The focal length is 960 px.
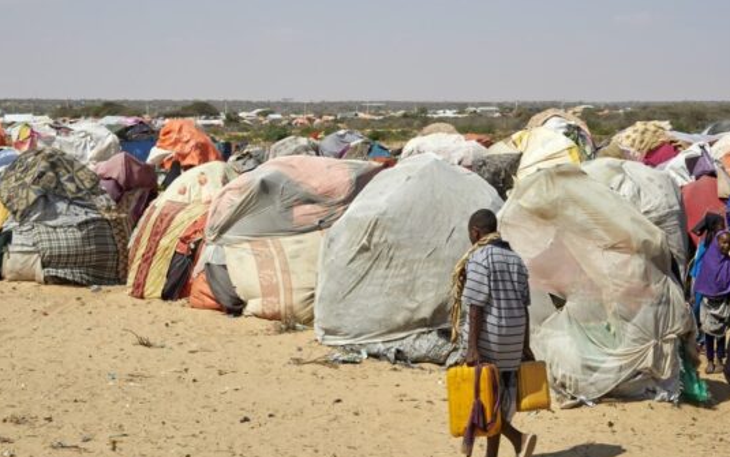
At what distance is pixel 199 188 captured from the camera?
36.0ft

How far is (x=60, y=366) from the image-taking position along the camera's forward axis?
7597mm

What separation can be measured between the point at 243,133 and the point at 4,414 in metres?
36.3

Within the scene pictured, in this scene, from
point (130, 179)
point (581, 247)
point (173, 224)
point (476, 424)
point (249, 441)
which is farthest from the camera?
point (130, 179)

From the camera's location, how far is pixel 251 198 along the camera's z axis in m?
9.53

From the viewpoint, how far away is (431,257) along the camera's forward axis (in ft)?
26.5

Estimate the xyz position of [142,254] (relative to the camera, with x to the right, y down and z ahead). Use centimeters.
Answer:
(-246, 29, 1055)

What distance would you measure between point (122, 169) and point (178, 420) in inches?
273

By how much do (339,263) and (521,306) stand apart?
3273 mm

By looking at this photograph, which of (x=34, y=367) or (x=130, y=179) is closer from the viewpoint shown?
(x=34, y=367)

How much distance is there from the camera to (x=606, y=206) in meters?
7.11

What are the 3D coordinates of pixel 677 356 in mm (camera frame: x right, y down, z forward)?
(2218, 910, 6892)

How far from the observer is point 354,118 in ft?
188

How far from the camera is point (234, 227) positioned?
9.56m

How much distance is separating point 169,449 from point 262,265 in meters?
3.58

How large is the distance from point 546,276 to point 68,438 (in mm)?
3551

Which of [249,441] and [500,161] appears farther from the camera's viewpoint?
[500,161]

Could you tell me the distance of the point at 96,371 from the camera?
7476 millimetres

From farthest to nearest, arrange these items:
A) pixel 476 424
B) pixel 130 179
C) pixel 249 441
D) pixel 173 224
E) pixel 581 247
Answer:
1. pixel 130 179
2. pixel 173 224
3. pixel 581 247
4. pixel 249 441
5. pixel 476 424

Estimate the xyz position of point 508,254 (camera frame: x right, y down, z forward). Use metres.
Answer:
(0.76, 0.14, 5.13)

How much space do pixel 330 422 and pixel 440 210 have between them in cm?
248

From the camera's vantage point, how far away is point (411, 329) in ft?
26.4

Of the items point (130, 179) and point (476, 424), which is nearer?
point (476, 424)
